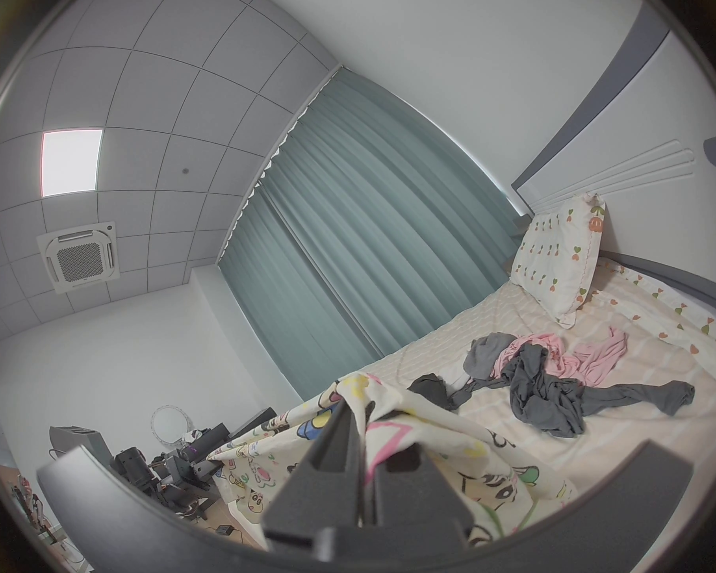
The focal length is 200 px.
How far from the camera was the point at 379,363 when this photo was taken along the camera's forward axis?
62.31 inches

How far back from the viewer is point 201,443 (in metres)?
1.518

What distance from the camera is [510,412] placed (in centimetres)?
36.8

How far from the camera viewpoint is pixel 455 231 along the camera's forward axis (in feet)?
4.786

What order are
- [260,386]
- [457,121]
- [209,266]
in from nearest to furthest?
[457,121], [260,386], [209,266]

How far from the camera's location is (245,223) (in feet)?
8.295

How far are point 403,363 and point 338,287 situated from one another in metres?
1.057

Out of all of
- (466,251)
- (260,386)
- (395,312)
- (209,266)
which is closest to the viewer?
(466,251)

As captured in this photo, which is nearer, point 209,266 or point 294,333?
point 294,333

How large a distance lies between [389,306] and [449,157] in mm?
1355

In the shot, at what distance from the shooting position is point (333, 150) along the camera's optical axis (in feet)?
5.741

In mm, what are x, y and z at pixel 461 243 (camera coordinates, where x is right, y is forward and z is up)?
(803, 1454, 336)

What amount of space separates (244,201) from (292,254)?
45.30 inches

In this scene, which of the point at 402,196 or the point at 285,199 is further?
the point at 285,199

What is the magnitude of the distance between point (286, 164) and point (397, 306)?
1.960 meters

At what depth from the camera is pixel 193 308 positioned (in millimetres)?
2741

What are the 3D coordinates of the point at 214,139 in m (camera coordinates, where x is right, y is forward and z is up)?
(-1.397, 1.445, 1.424)

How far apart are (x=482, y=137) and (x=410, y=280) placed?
1164mm

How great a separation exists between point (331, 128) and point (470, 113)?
145.2 cm

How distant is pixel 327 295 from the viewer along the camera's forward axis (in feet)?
6.934

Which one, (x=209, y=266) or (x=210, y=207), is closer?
(x=210, y=207)

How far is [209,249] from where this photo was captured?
8.893 feet

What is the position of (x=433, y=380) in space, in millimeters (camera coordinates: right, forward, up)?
(252, 615, -311)
